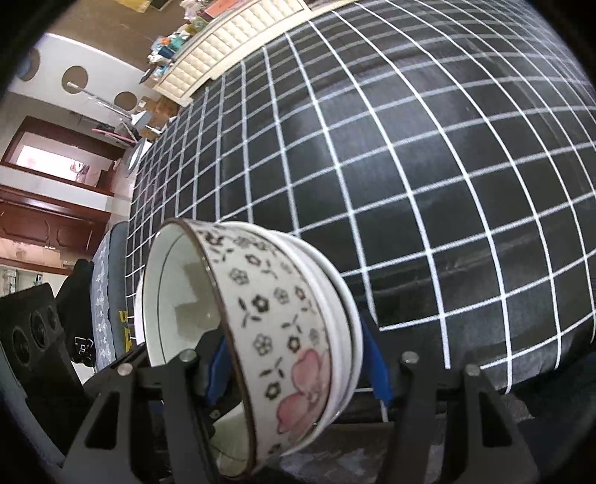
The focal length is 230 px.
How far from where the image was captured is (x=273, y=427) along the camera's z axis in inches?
2.44

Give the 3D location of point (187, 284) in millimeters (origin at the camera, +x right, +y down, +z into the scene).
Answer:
(-71, 20, 133)

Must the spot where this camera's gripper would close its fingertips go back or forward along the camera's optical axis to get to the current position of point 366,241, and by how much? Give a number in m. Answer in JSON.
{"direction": "forward", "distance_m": 0.039}

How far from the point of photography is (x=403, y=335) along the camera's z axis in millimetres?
143

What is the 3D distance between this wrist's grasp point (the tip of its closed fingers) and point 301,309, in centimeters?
5.0

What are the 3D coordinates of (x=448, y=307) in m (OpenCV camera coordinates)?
(0.104, 0.038, 0.130)

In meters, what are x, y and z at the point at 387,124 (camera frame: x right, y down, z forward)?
(0.081, -0.117, 0.171)

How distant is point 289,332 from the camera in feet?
0.24

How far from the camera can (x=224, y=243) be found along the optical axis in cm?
7.7

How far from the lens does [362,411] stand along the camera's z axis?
0.14m

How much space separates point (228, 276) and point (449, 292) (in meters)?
0.14

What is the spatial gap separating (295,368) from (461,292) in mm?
127

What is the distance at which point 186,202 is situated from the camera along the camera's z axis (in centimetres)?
30.2

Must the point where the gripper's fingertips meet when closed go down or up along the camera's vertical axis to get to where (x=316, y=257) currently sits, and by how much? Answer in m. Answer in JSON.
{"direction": "up", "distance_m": 0.034}

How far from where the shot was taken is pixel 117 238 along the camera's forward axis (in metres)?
0.54

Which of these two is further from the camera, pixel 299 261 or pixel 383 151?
pixel 383 151

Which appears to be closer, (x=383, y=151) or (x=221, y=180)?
(x=383, y=151)

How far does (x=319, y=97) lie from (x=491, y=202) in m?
0.20

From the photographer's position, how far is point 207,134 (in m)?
0.31

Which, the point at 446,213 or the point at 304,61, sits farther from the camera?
the point at 304,61

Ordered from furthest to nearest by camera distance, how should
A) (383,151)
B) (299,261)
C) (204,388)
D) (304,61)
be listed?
(304,61), (383,151), (299,261), (204,388)

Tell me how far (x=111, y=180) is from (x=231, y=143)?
10.757 feet

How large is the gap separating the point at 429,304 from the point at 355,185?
0.362 ft

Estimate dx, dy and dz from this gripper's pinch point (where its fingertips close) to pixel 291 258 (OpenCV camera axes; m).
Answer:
(-0.004, -0.034, -0.033)

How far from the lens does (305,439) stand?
0.256ft

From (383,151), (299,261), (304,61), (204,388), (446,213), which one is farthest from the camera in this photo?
(304,61)

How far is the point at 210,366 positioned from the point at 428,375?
8.0 centimetres
